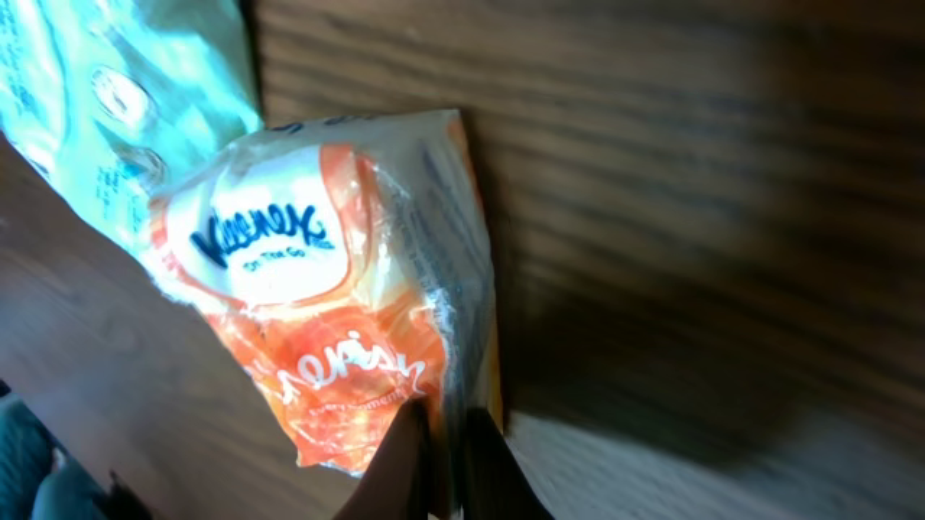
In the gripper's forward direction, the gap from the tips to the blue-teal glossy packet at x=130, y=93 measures 3.1 cm.
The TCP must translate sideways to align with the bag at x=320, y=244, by 2.2 cm left.
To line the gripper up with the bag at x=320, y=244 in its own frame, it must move 4.2 cm up.
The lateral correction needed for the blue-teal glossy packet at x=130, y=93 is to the left.
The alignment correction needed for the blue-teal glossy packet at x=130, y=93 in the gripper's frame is 6.9 cm left and 6.2 cm up.
